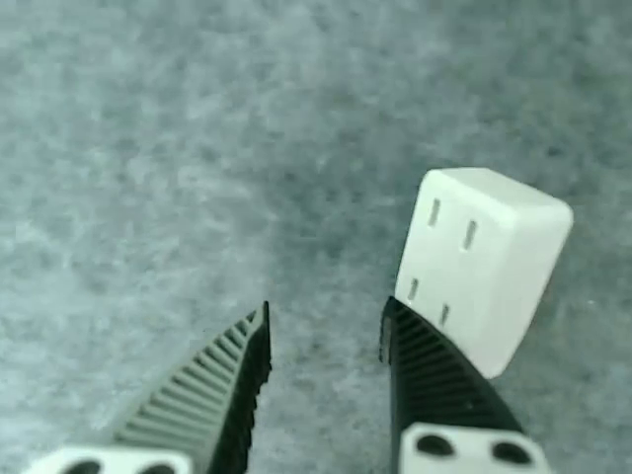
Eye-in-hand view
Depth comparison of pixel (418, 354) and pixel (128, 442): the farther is pixel (418, 354).
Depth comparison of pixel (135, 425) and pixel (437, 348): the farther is pixel (437, 348).
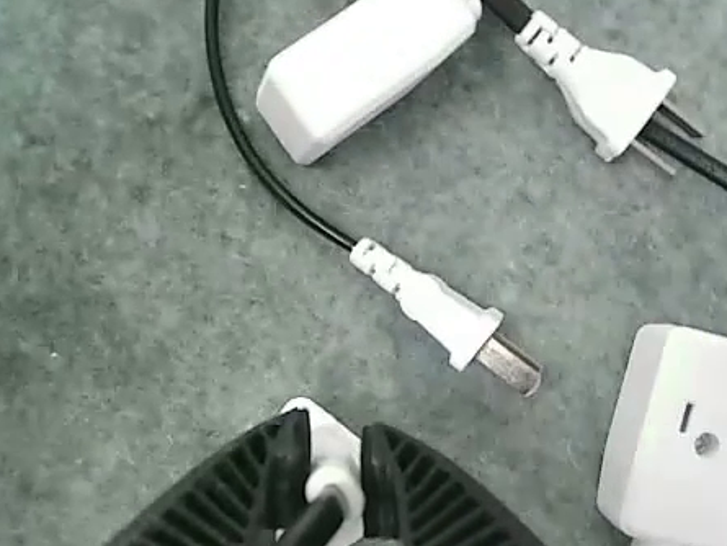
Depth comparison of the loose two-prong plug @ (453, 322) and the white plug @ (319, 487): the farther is the loose two-prong plug.
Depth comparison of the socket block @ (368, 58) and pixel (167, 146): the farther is pixel (167, 146).
